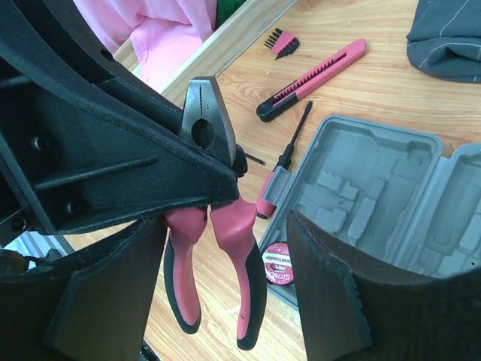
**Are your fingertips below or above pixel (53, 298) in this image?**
Above.

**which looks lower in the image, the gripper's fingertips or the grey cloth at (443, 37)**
The gripper's fingertips.

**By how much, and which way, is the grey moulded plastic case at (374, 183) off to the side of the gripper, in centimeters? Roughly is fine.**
14 cm to the right.

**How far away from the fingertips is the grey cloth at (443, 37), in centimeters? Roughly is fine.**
Roughly 30 cm.

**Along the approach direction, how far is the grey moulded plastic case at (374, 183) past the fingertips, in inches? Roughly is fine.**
Roughly 4 in.

